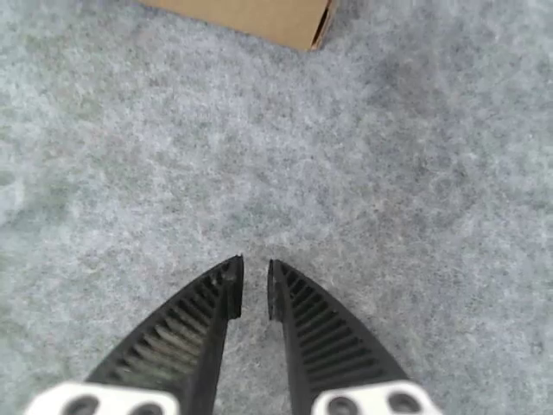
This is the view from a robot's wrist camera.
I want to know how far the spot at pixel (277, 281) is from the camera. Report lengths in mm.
117
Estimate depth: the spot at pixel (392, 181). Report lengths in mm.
146
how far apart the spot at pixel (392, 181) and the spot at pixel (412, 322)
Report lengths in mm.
52
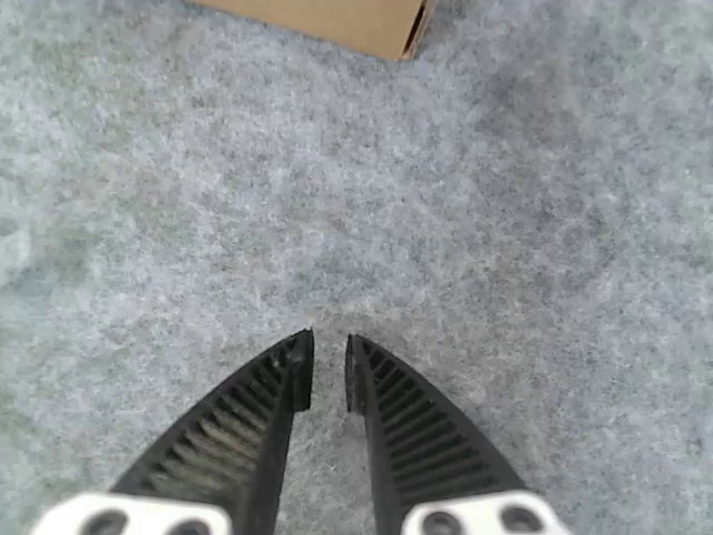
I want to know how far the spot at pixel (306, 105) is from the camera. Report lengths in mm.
144
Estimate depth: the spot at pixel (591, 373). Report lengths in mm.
145
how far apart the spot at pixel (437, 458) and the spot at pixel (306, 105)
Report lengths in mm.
101
